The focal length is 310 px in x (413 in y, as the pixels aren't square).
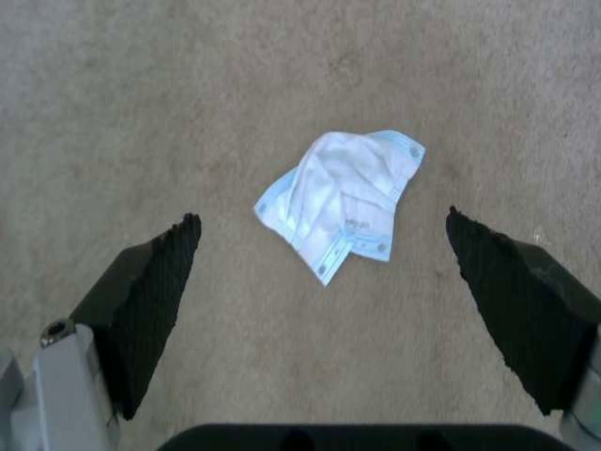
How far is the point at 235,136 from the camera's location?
0.901 feet

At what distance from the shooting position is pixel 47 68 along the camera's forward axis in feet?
0.954

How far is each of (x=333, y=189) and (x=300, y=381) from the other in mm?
125

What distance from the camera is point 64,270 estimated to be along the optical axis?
10.54 inches

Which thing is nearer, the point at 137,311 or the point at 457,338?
the point at 137,311

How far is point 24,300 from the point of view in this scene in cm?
26.8

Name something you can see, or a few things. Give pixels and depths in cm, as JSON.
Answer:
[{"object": "tissue", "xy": [341, 200], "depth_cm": 26.4}]

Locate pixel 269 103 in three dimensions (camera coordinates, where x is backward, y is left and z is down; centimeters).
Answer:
(-27.4, 2.9, -8.1)

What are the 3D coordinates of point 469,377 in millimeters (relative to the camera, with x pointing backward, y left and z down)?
(-249, -138, 95)

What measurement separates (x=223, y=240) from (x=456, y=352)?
0.210 m

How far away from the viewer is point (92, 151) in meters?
0.277

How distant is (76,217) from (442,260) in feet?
1.070

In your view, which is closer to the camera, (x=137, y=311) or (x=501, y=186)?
(x=137, y=311)

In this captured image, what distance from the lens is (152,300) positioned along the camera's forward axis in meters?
0.088

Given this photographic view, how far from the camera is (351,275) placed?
266 millimetres

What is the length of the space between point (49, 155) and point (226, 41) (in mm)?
182

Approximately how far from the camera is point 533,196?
0.822 ft
